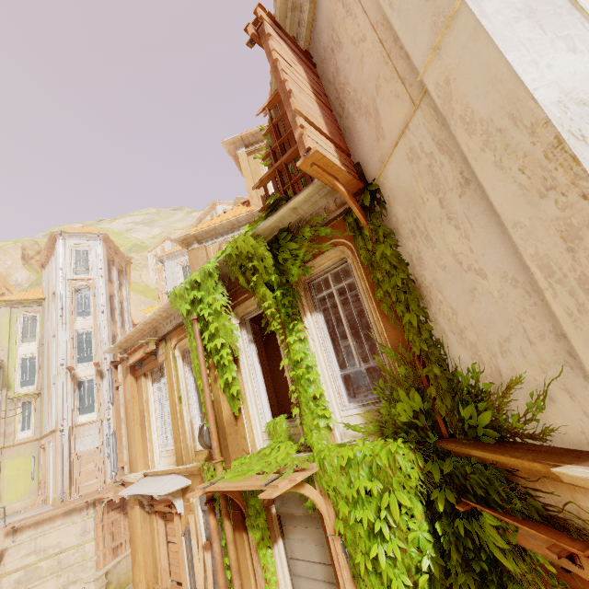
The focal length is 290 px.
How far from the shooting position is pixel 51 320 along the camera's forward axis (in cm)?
2495

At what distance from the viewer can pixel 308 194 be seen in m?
5.40

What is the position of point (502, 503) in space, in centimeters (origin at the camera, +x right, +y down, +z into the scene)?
(219, 221, 311)

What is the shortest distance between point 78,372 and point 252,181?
68.1ft

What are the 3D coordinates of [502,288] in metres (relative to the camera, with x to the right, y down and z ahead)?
(2.07, -0.06, 2.92)

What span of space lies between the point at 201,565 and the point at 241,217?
1102 centimetres

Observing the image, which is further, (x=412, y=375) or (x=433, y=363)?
(x=412, y=375)

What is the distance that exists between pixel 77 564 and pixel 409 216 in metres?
25.3

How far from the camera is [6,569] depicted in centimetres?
1588

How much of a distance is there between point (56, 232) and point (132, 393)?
22.6 metres

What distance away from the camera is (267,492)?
4344 millimetres

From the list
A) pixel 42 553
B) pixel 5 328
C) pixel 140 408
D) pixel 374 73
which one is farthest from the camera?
pixel 5 328

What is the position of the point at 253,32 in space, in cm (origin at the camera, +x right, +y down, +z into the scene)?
(-70, -448, 504)

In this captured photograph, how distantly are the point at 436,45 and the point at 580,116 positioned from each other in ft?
5.21

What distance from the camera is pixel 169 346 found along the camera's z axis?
9.38 metres

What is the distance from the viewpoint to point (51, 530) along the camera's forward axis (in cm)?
1703

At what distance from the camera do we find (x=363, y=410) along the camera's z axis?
4980mm

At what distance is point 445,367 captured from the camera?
153 inches

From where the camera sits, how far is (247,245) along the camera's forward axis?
6.20 metres

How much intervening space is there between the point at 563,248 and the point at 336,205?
3674mm

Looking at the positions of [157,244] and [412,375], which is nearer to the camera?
[412,375]

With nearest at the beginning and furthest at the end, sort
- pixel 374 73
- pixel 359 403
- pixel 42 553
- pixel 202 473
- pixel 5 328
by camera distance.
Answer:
1. pixel 374 73
2. pixel 359 403
3. pixel 202 473
4. pixel 42 553
5. pixel 5 328

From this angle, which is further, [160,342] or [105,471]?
[105,471]
